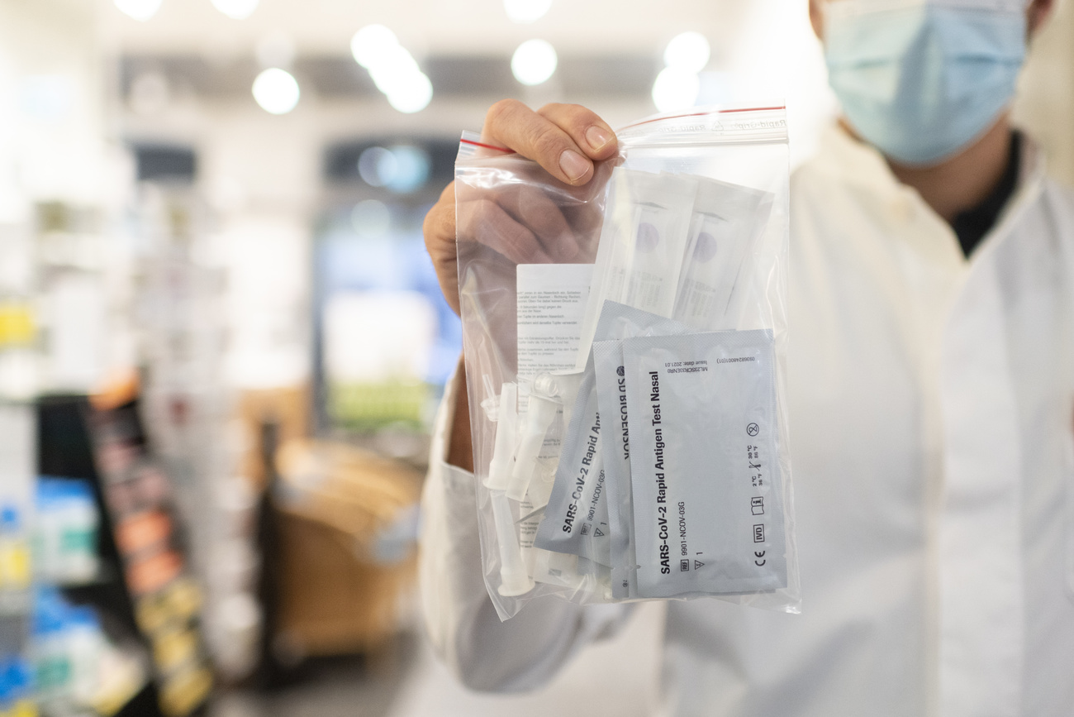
### How far off is the plastic extraction tube at pixel (504, 438) from whoever took this picture in centimetres?
Around 42.7 centimeters.

### Find which of the point at (1060, 327) and the point at (744, 487) lies farther from the camera.
The point at (1060, 327), I'd say.

### I want to know how far the point at (560, 327) is from the camera. Measure in centimetres.
Roughly 42.1 centimeters from the viewpoint.

### At what distance from the camera does the point at (766, 458) appear in centimetres?
It's about 40.4 centimeters away.

